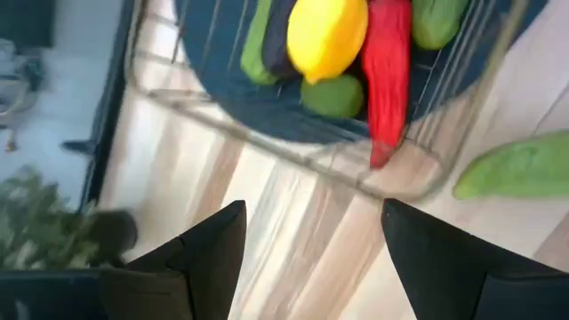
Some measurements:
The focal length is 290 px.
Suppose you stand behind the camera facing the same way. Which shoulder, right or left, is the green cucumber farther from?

left

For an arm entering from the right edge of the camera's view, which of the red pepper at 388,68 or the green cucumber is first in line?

the green cucumber

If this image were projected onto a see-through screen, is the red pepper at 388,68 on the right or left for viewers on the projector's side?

right

